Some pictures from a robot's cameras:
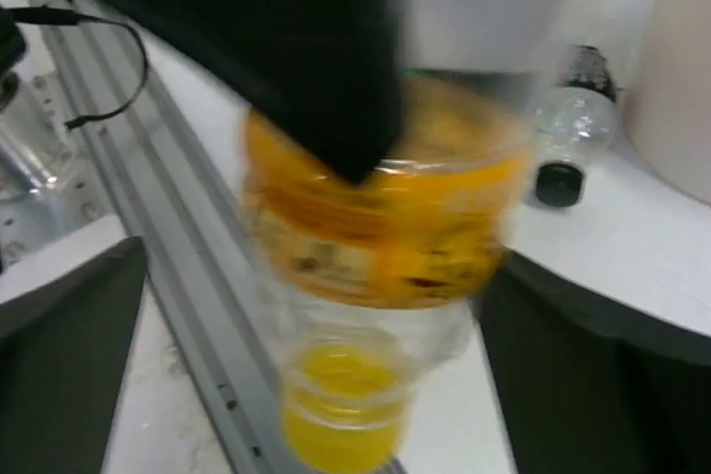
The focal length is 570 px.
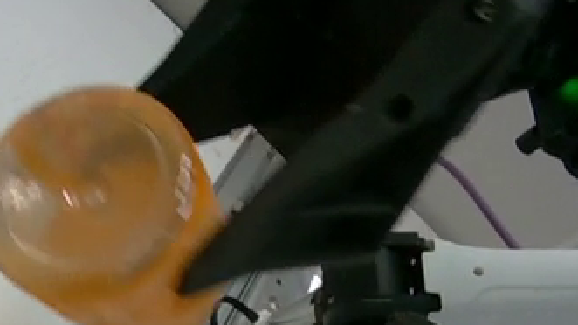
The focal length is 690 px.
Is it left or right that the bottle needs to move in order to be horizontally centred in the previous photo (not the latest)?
left

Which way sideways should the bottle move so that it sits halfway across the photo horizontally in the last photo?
right

